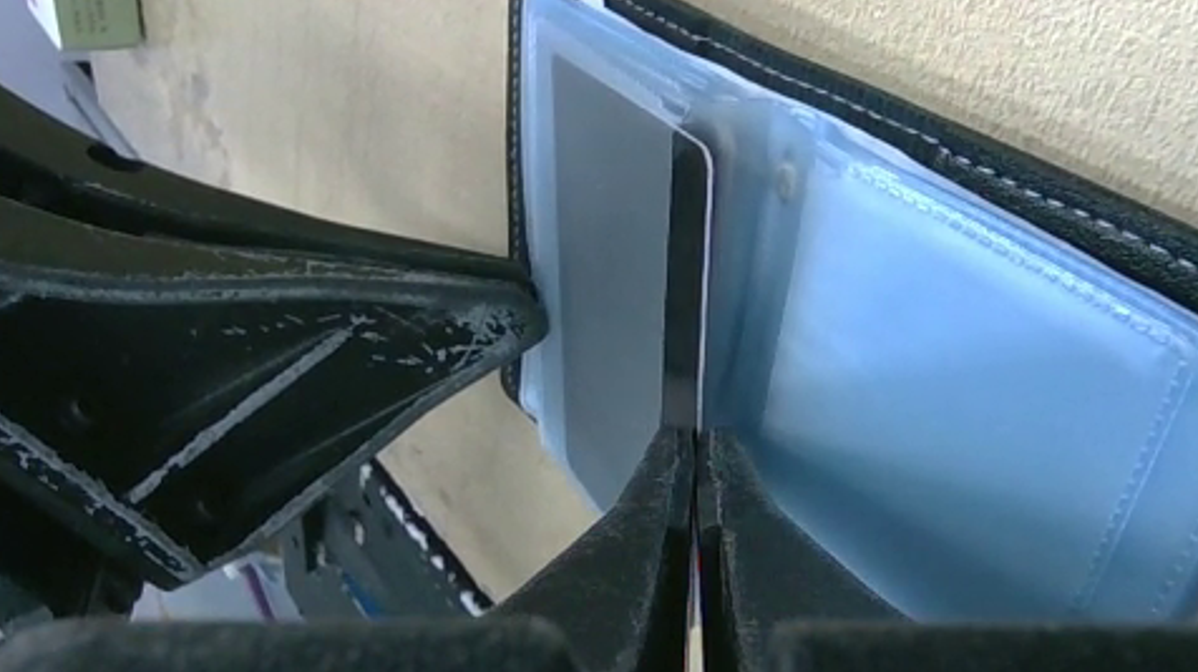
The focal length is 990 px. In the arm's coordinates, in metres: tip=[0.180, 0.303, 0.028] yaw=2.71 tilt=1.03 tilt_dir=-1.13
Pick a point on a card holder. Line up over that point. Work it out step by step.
Card holder: pixel (1035, 403)
Where the gripper would land: (785, 419)
Gap right in the picture ≈ 0.049 m
Gap up in the picture ≈ 0.019 m
Picture right, in the arm's axes = (cos(yaw), sin(yaw)) = (cos(2.71), sin(2.71)) = (-0.908, 0.418)
Picture up, in the arm's axes = (-sin(yaw), cos(yaw)) = (-0.418, -0.908)
Move = gap right × picture right + gap up × picture up = 0.049 × (-0.908, 0.418) + 0.019 × (-0.418, -0.908) = (-0.052, 0.003) m
New position = tip + move = (0.180, 0.303) + (-0.052, 0.003) = (0.128, 0.306) m
Length of the move = √((-0.052)² + 0.003²) = 0.052 m
Lined up to begin with (within 0.02 m)? 0.052 ≥ 0.02, so no
